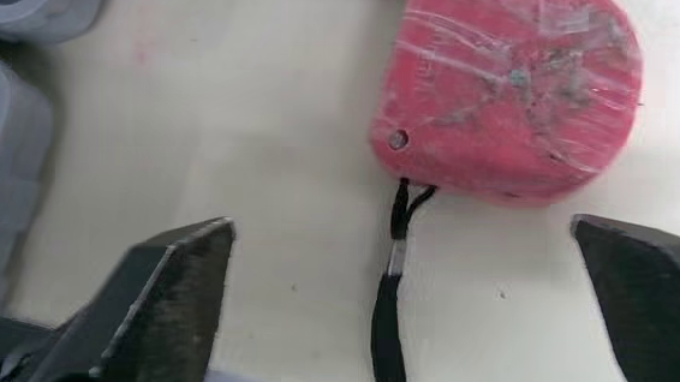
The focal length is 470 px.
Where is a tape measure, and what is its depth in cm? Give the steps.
Location: (507, 84)
Opposite edges: (392, 52), (636, 113)
Apparent span = sqrt((636 - 392)**2 + (113 - 52)**2) = 252 px
Real span ~ 5.6 cm
Distance = focal length * real span / apparent span = 470 * 5.6 / 252 = 10.4 cm
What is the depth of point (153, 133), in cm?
13.1
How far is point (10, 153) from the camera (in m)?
0.12
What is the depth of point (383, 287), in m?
0.12
